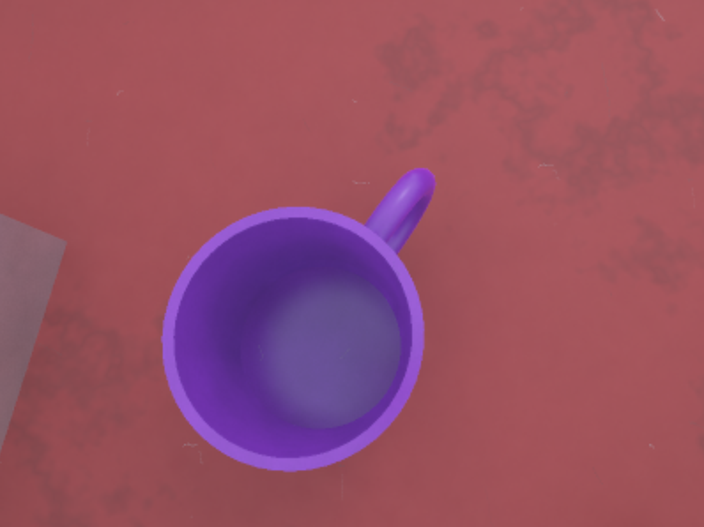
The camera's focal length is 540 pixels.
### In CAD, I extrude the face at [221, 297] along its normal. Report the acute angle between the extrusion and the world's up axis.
88°

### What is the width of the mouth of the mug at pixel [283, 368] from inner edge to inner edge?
2.8 inches

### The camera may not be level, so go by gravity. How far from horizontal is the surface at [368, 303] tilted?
0°

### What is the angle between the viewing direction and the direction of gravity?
13°

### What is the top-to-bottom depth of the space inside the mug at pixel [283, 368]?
2.6 inches

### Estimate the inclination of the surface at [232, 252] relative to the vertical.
1°

